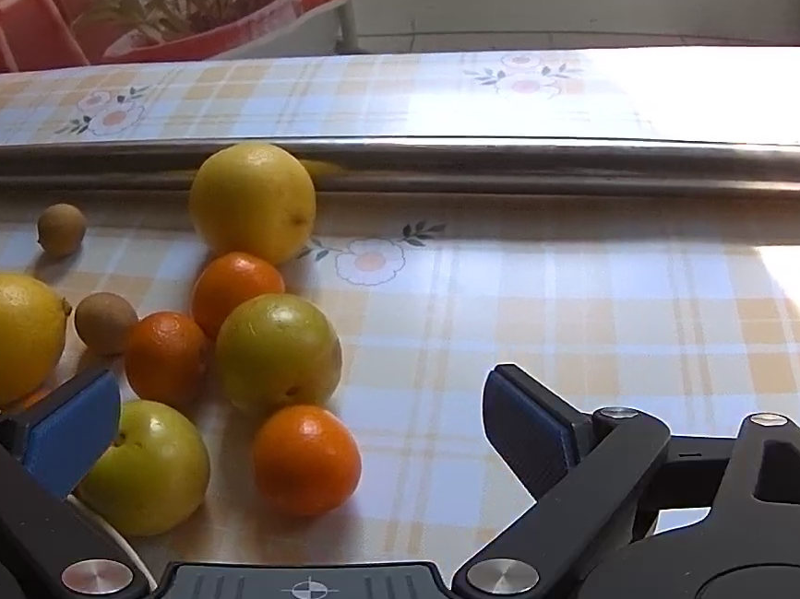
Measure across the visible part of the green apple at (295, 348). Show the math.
Actual size ≈ 4.5 cm
Endpoints: (215, 358), (339, 344)
Apparent size = sqrt((339 - 215)^2 + (358 - 344)^2) = 125 px
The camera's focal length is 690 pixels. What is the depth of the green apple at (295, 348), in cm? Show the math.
Depth = focal length * actual size / apparent size = 690 * 4.5 / 125 = 24.8 cm
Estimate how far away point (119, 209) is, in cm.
37.6
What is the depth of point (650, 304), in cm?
25.9
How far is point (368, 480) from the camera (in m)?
0.23
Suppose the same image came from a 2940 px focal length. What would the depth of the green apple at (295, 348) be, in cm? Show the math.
Depth = focal length * actual size / apparent size = 2940 * 4.5 / 125 = 105.8 cm
